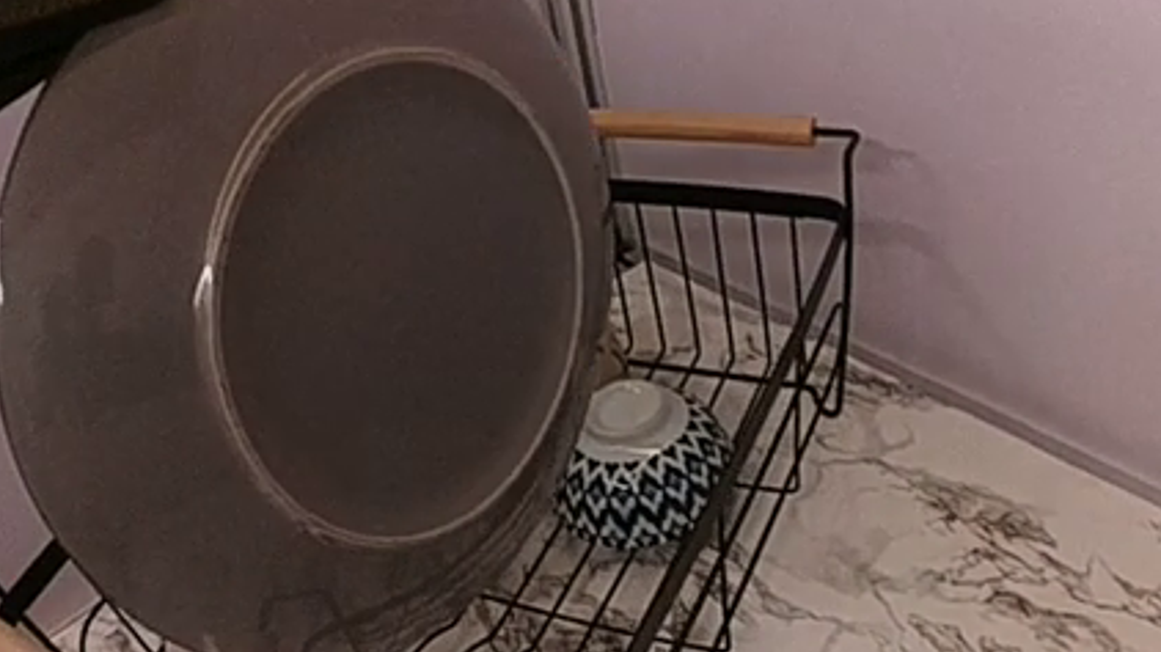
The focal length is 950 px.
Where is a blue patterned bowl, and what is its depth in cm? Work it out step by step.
Pixel: (650, 452)
Opposite edges: (616, 548), (672, 393)
Size in the image = sqrt((672 - 616)^2 + (548 - 393)^2) = 165 px
True size ≈ 9.5 cm
Distance from the camera = focal length * true size / size in the image = 950 * 9.5 / 165 = 54.7 cm
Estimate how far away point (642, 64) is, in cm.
72.3
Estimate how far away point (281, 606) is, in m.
0.214
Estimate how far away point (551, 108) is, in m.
0.263
